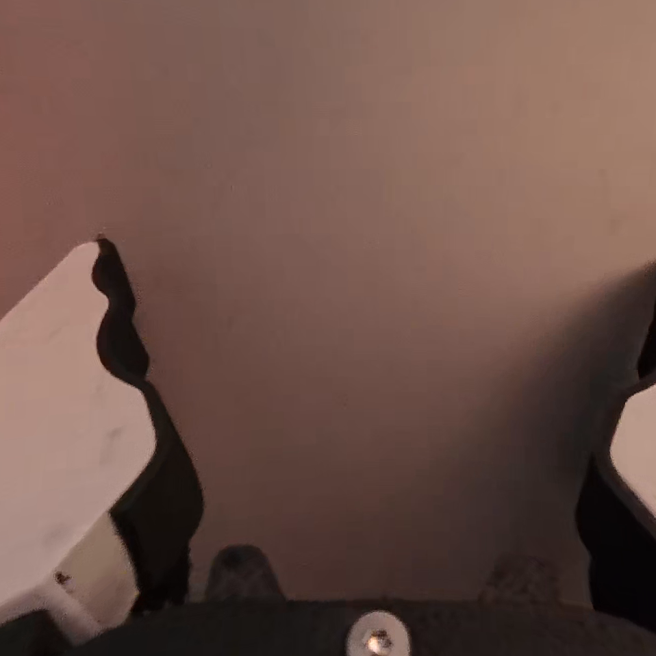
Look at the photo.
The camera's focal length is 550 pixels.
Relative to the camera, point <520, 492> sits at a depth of 130 mm.
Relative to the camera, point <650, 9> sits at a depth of 127 mm.
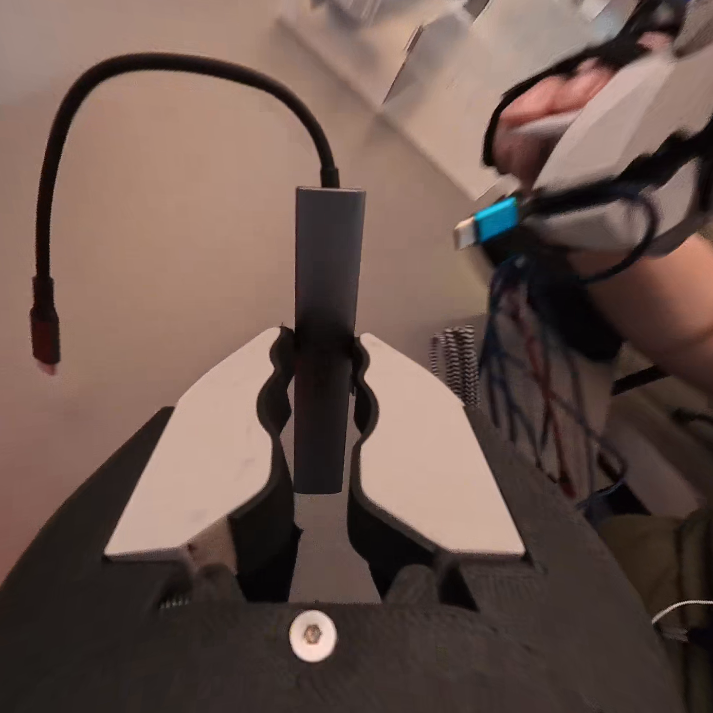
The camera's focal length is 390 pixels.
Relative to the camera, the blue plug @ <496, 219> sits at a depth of 130 mm.
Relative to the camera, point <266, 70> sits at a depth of 345 mm.
